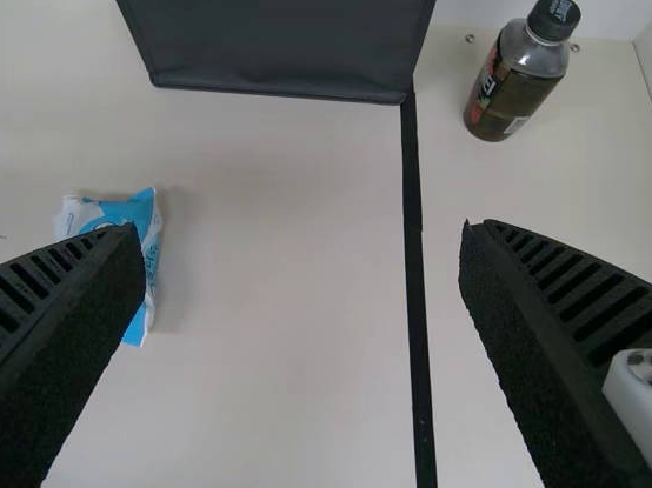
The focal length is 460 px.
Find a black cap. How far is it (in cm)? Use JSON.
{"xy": [554, 14], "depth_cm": 39.6}
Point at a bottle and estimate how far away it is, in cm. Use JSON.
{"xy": [529, 58], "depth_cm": 42.4}
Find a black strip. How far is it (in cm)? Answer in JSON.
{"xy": [408, 114], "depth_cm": 53.9}
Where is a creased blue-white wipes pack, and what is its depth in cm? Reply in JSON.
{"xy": [84, 214], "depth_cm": 40.0}
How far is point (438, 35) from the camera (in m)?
0.599
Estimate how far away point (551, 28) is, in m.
0.399
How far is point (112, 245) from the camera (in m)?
0.100
